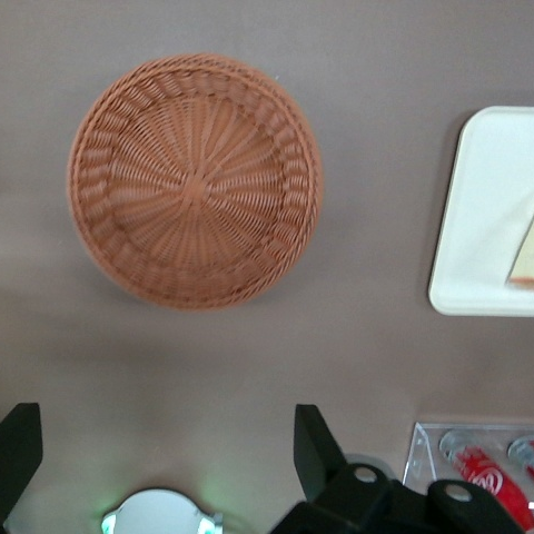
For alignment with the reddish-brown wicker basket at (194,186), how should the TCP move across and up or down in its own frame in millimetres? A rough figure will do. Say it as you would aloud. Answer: right three millimetres, up ninety-six millimetres
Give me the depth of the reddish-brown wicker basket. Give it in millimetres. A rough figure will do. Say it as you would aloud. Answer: five hundred thirty-eight millimetres
